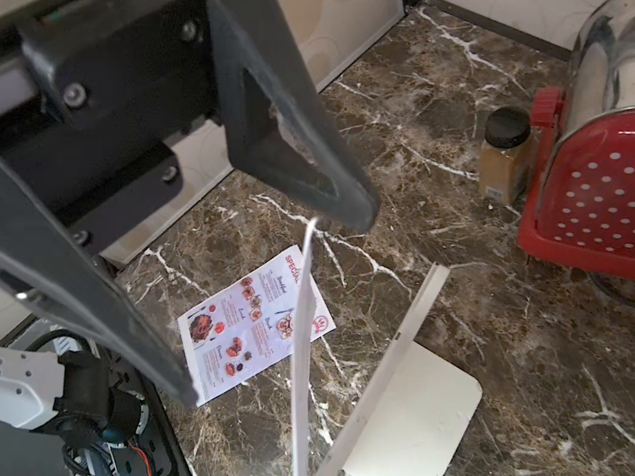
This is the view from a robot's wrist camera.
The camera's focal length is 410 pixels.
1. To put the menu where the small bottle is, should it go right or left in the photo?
right
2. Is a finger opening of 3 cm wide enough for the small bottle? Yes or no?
no
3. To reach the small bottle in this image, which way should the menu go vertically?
up
